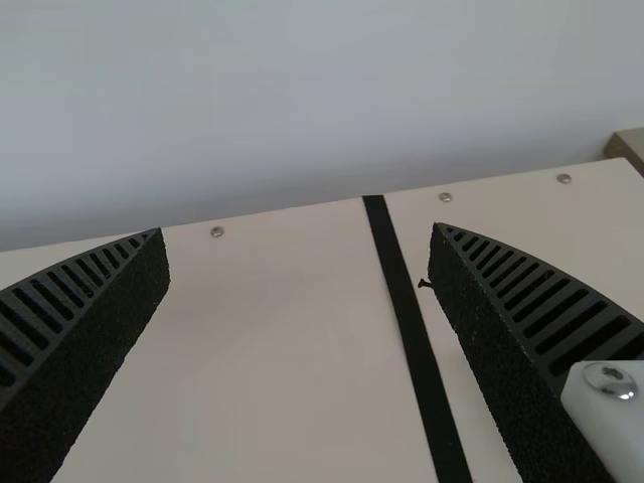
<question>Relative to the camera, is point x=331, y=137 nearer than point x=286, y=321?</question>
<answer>no</answer>
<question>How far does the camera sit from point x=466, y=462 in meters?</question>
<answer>0.285 m</answer>
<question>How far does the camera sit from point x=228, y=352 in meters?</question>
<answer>0.347 m</answer>
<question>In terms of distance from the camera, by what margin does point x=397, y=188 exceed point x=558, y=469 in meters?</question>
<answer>0.450 m</answer>
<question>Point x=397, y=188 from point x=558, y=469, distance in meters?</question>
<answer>0.466 m</answer>
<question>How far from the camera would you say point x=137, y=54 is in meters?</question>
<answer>0.349 m</answer>
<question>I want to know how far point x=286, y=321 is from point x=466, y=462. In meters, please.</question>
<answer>0.181 m</answer>
